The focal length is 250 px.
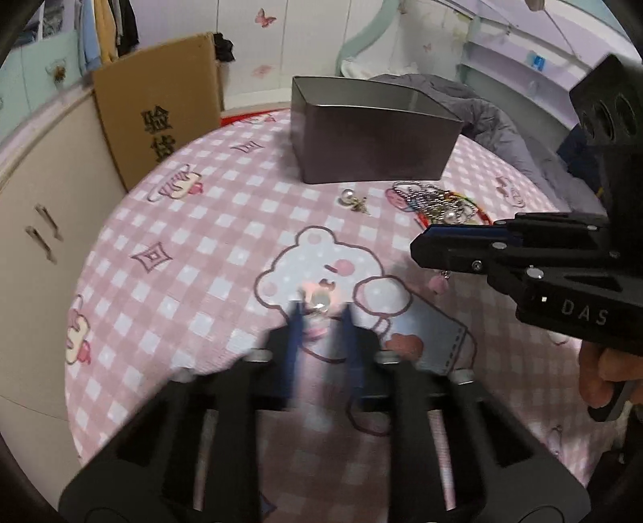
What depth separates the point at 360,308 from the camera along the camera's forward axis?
13.3cm

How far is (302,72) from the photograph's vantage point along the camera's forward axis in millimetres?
1279

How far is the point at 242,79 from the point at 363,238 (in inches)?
59.96

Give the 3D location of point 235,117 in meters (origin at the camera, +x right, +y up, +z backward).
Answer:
(-0.443, 0.661, -1.072)

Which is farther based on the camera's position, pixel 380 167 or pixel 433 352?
pixel 380 167

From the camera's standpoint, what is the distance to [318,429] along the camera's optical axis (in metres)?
0.091

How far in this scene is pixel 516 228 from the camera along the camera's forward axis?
115mm

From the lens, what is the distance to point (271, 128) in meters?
0.254

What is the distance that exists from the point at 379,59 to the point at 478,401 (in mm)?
1882

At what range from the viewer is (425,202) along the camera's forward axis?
193 millimetres

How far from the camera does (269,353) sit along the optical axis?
0.083m

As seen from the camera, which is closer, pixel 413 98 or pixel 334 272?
pixel 334 272

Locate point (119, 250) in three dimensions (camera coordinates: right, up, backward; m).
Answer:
(-0.148, -0.001, -0.135)

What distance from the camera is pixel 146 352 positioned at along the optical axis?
9.9cm

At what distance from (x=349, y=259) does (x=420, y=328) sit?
0.198 feet

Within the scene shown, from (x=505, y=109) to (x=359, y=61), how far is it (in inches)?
45.75

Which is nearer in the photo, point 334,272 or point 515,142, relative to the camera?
point 334,272
